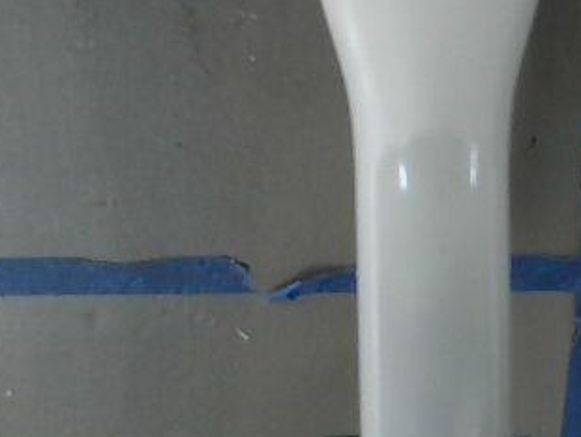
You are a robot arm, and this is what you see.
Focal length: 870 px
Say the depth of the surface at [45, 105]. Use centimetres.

about 19.6 cm

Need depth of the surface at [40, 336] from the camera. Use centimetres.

about 22.1 cm

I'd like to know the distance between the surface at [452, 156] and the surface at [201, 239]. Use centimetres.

about 9.4 cm

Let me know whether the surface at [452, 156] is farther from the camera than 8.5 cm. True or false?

true

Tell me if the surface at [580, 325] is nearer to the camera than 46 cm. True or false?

true

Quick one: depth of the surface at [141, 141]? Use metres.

about 0.198 m

